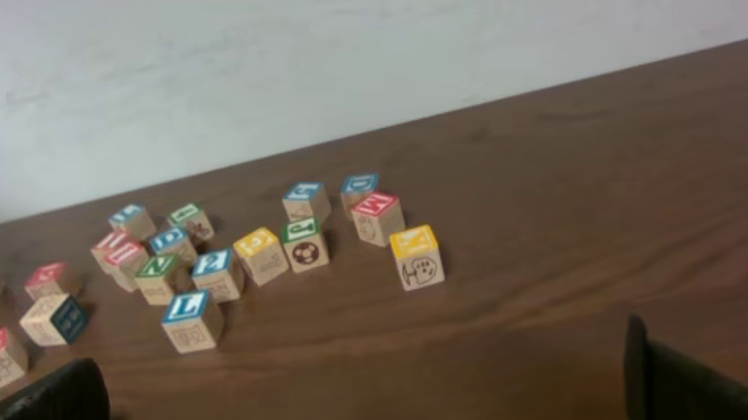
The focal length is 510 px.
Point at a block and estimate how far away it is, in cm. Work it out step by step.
Location: (414, 243)
Edges: (410, 229), (425, 285)
Apparent size = √((425 − 410)² + (285 − 229)²) = 58 px
Actual size ≈ 4.1 cm
Distance = focal length × actual size ÷ apparent size = 510 × 4.1 ÷ 58 = 36.1 cm
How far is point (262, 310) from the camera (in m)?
0.389
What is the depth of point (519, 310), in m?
0.324
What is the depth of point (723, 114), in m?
0.456
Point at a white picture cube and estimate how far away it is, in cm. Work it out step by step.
Location: (193, 321)
Edges: (163, 327), (222, 316)
Apparent size = √((222 − 163)² + (327 − 316)²) = 60 px
Actual size ≈ 4.1 cm
Distance = focal length × actual size ÷ apparent size = 510 × 4.1 ÷ 60 = 34.9 cm
